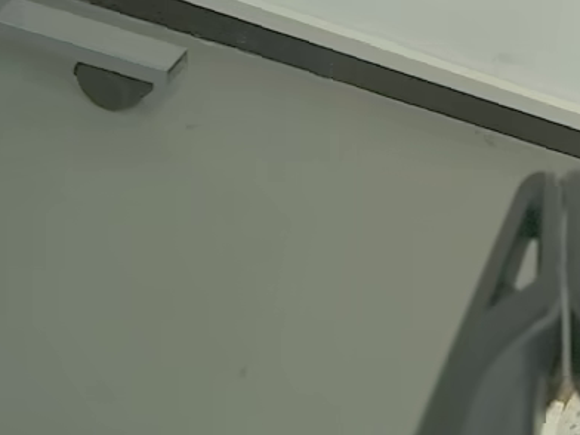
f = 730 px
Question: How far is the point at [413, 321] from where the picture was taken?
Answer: About 647 mm.

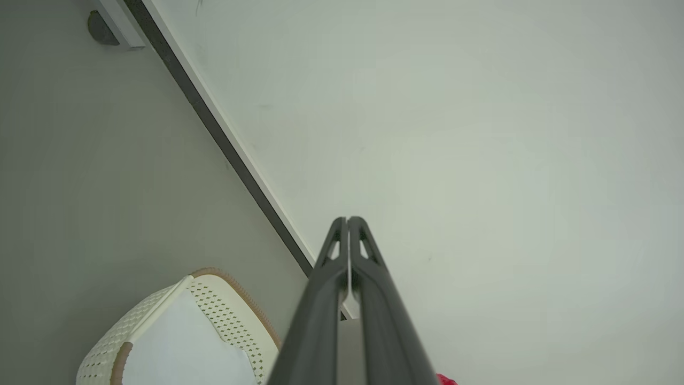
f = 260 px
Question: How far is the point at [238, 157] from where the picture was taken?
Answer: About 759 mm.

